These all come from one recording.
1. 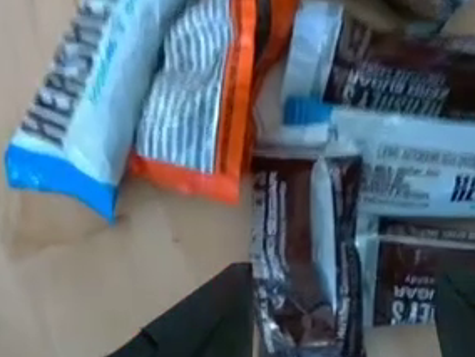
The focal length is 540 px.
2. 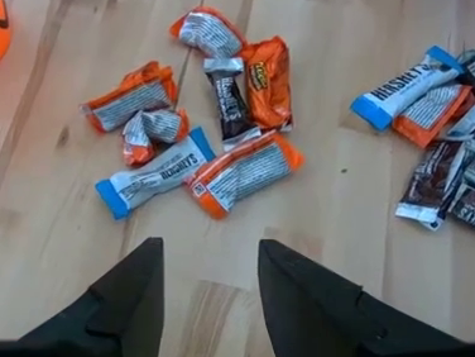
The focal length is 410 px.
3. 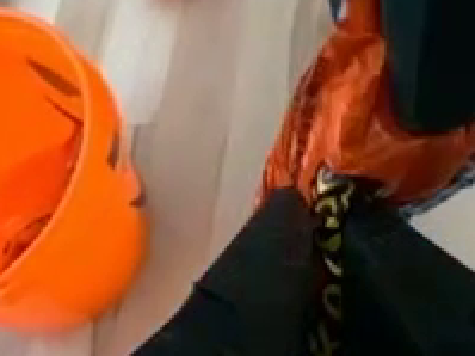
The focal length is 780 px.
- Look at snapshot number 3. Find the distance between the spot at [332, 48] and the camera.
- 10.0 cm.
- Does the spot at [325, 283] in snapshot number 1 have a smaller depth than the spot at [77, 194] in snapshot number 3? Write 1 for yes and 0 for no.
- 1
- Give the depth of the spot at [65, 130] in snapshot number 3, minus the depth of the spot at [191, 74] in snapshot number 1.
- 30.5 cm.
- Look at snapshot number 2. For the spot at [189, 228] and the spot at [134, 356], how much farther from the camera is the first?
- 23.5 cm.
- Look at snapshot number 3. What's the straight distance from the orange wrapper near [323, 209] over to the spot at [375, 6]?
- 2.7 cm.
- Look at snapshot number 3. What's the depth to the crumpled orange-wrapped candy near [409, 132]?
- 9.9 cm.
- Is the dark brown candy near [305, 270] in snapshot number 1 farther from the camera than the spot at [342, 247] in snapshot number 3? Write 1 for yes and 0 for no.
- 1
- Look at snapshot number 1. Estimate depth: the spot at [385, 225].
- 14.9 cm.
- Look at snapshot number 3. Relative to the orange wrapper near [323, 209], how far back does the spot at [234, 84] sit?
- 34.6 cm.
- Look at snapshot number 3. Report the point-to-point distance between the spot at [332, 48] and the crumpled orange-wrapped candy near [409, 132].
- 1.5 cm.
